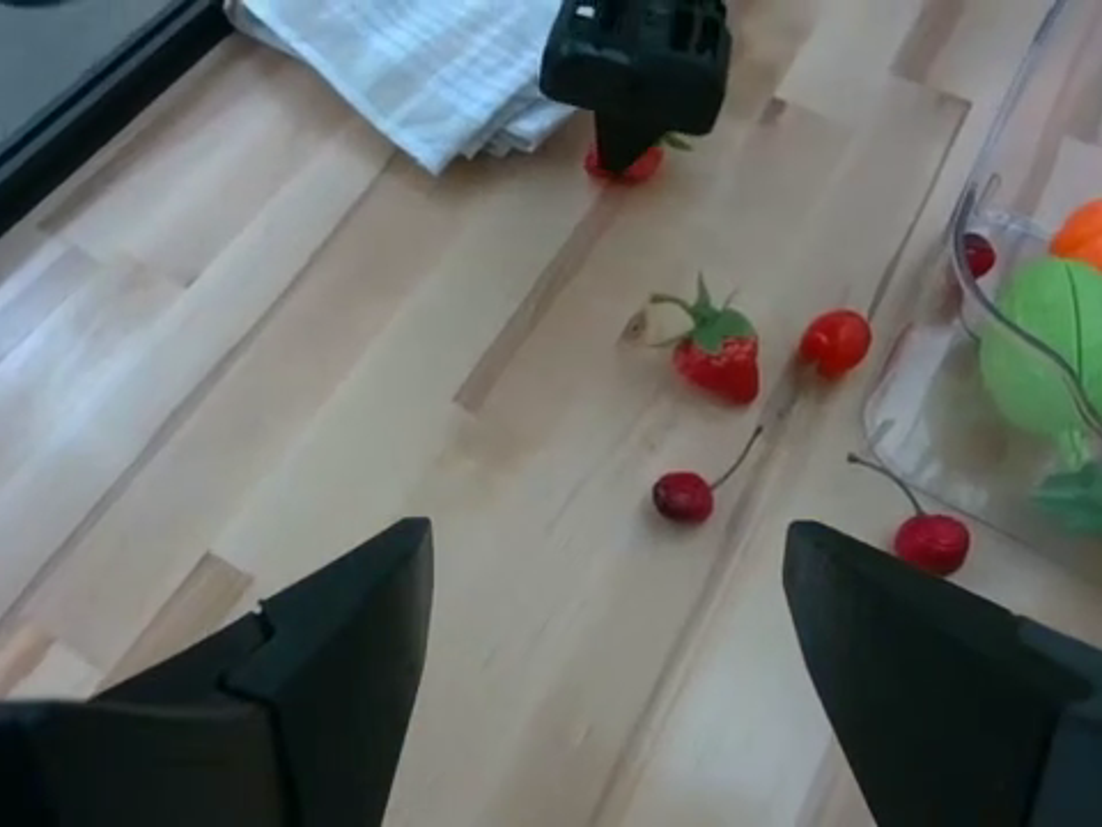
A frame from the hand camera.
Starting at the red round fruit at <836, 343> in the picture, which horizontal direction leads away from the green blob at <1066, 302>, right or left?
(a) right
(b) left
b
If the green blob at <1066, 302> were in the middle of the frame, which direction, left or right, would the camera turn to put the red round fruit at <836, 343> there instead?
(a) left
(b) right
a
